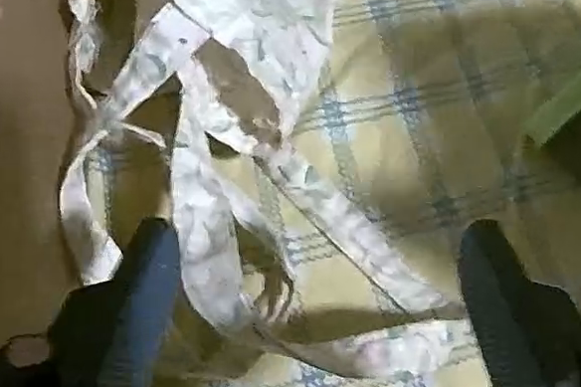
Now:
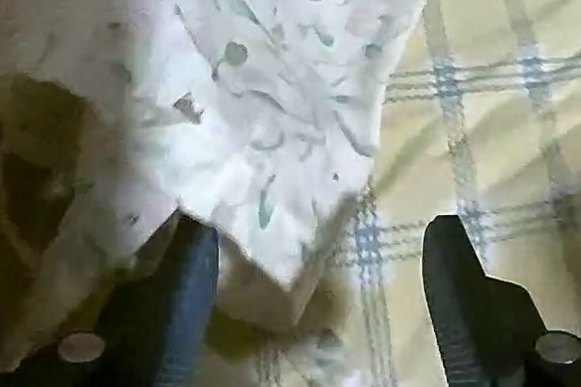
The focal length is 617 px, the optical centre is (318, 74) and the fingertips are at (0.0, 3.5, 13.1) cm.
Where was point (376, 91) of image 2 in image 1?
[327, 11]
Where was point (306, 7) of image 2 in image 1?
out of view
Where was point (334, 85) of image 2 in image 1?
[299, 9]
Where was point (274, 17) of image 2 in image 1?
out of view
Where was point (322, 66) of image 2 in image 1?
out of view
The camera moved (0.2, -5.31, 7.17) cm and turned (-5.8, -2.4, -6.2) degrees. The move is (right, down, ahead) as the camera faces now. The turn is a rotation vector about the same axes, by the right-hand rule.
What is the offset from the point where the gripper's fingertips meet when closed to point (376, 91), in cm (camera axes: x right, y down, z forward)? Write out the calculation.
Match in image 1: (327, 11)
Lens distortion: small
Without the rotation = (327, 11) rotated by (5.8, 2.4, 6.2) degrees = (363, -50)
Shift in y = -50 − 91 = -141 px
Pixels from centre = -50 − 74 = -124 px
Depth = (focal length × move down − pixels from centre × move ahead) ÷ shift = (617 × (-5.31) − (-124) × 7.17) ÷ (-141) = (-3276.27 − (-889.08)) ÷ (-141) = -2387.19 ÷ (-141) = 16.9 cm
Right of the camera = (x − centre x) × depth ÷ focal length = (376 − 318) × 16.9 ÷ 617 = 1.6 cm
Down from the camera = (y − centre y) × depth ÷ focal length = (91 − 74) × 16.9 ÷ 617 = 0.5 cm
From the fingertips = (right, down, depth) − fingertips = (1.6, 0.5, 16.9) − (0.0, 3.5, 13.1) = (1.6, -3.0, 3.8) cm
Between the fingers? no
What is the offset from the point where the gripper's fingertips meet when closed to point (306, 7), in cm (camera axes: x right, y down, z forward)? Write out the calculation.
Match in image 1: out of view, so can't triangulate
Depth ≈ 17.8 cm
Right of the camera = (x − centre x) × depth ÷ focal length = (306 − 318) × 17.8 ÷ 617 = -0.3 cm
Down from the camera = (y − centre y) × depth ÷ focal length = (7 − 74) × 17.8 ÷ 617 = -1.9 cm
From the fingertips = (right, down, depth) − fingertips = (-0.3, -1.9, 17.8) − (0.0, 3.5, 13.1) = (-0.3, -5.4, 4.7) cm
Between the fingers? no
